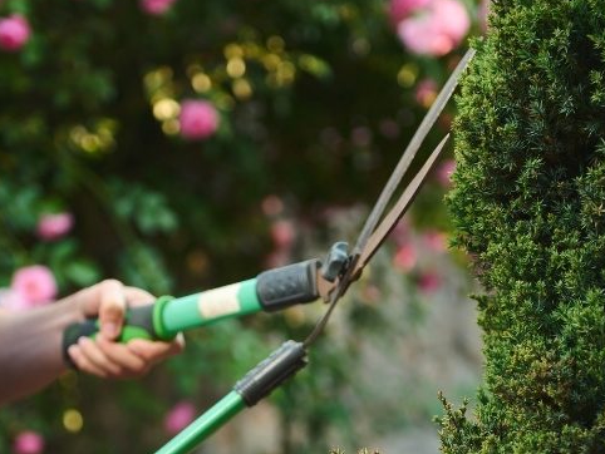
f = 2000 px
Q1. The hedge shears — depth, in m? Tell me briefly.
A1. I'd say 1.51 m.

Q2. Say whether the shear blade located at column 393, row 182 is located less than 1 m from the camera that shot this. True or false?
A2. False.

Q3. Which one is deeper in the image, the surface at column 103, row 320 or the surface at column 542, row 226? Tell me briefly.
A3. The surface at column 103, row 320, by depth.

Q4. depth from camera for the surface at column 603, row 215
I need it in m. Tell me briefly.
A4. The surface at column 603, row 215 sits about 1.29 m away.

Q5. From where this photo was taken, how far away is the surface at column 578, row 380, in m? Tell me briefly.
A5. Depth: 1.27 m.

